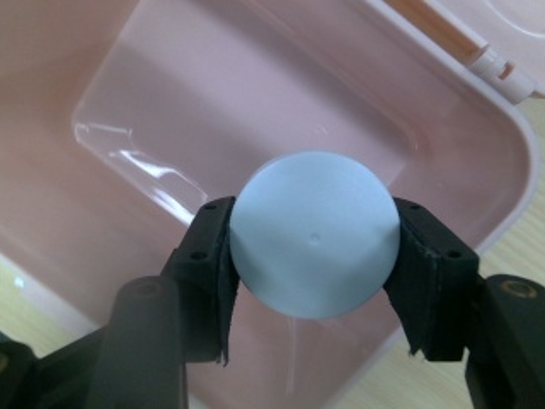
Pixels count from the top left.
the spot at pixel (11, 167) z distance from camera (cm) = 19
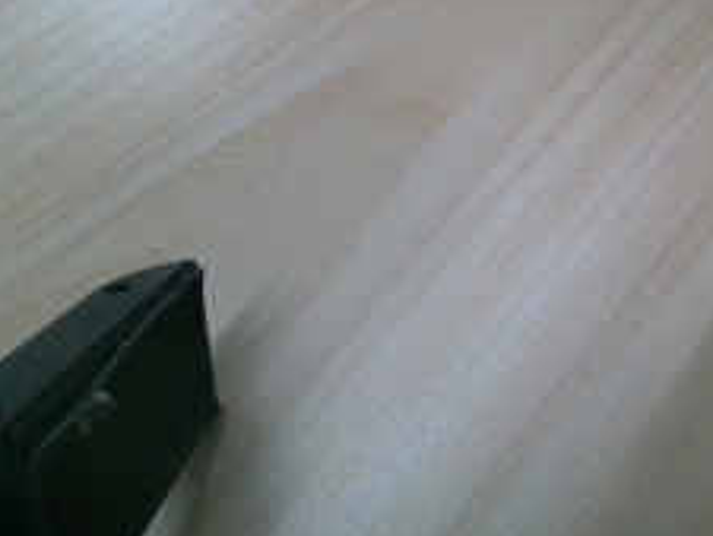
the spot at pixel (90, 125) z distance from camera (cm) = 14
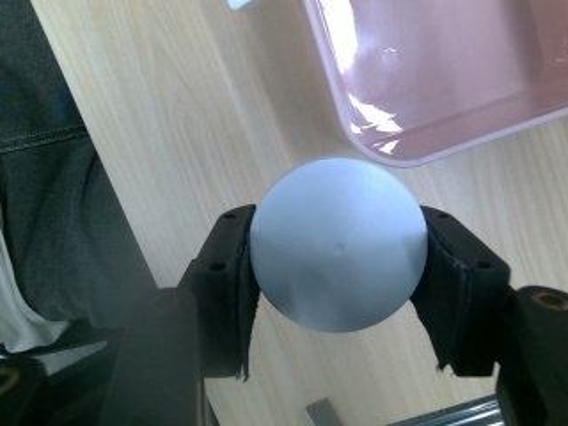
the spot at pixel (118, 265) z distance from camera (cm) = 36
